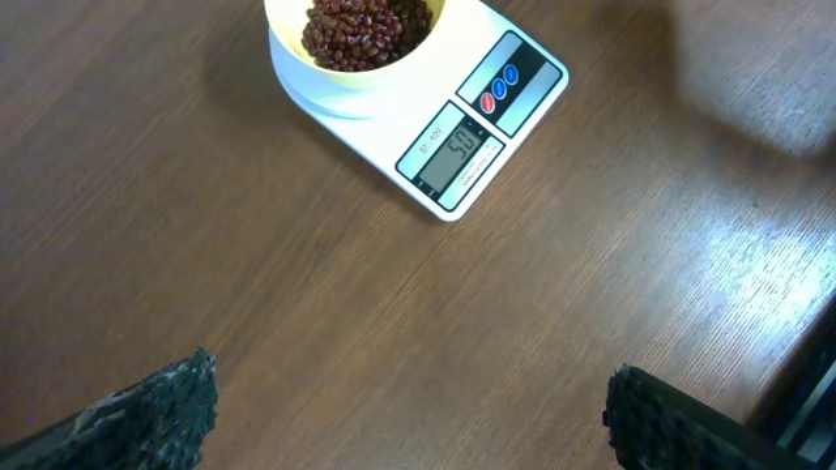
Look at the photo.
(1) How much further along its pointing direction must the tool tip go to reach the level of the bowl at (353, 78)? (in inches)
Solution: Roughly 8.4 inches.
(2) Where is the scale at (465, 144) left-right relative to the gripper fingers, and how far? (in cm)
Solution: Maybe 3.6 centimeters to the right.
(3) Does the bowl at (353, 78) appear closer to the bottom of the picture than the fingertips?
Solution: No.
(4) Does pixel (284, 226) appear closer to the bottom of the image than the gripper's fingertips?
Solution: No.
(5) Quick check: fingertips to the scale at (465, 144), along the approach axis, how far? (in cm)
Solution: Around 24.6 centimeters to go.
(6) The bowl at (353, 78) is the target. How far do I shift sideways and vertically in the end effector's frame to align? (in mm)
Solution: Shift 41 millimeters to the left and 44 millimeters up.
